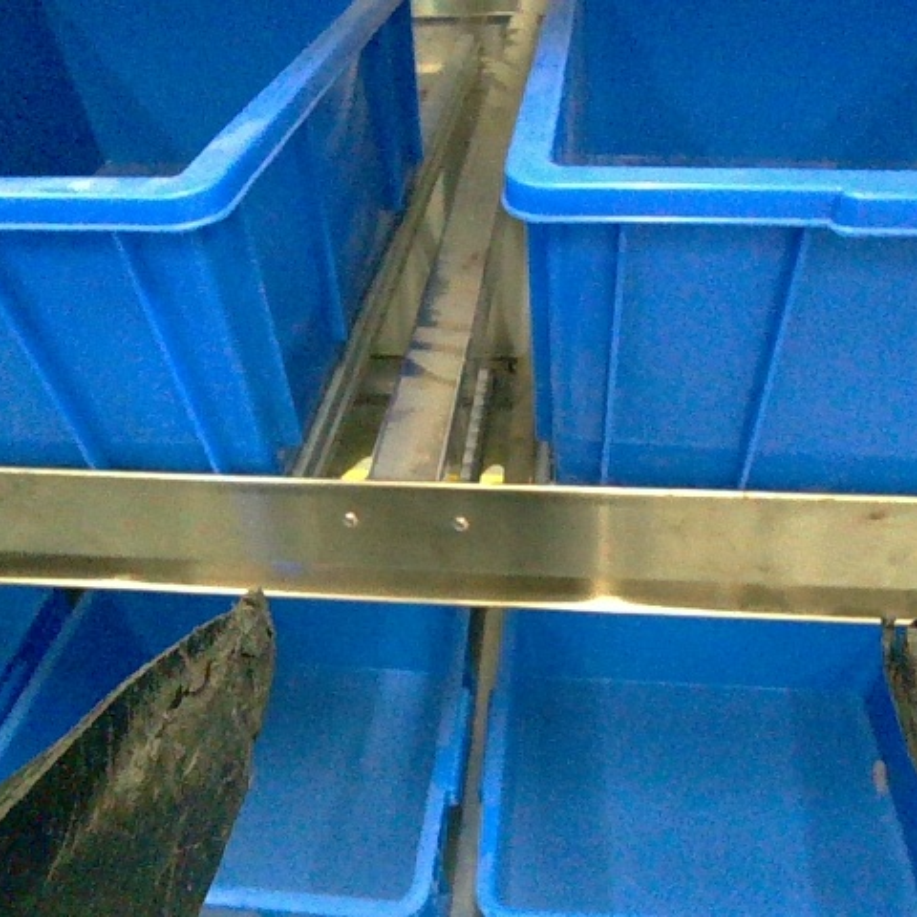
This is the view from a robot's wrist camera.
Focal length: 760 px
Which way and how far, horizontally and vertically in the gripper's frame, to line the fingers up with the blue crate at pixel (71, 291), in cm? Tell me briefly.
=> Shift 19.7 cm left and 2.6 cm down.
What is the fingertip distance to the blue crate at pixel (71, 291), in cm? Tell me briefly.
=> The blue crate at pixel (71, 291) is 31.0 cm away.
